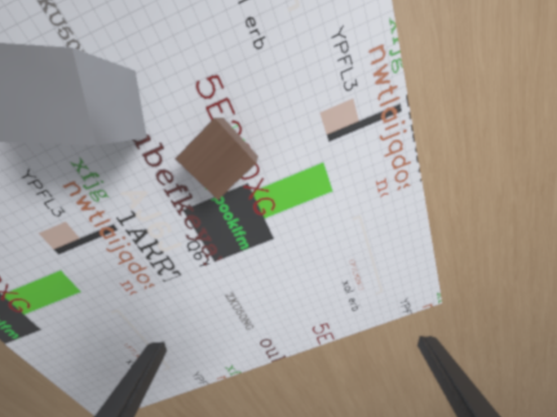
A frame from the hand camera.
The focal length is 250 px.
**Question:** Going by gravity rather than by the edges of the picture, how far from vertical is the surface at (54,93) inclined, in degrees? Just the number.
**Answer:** 90

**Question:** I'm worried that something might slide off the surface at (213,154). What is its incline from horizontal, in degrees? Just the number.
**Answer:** 0

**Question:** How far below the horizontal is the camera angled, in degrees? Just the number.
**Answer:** 71

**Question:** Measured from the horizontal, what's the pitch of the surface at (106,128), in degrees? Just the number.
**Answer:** 90

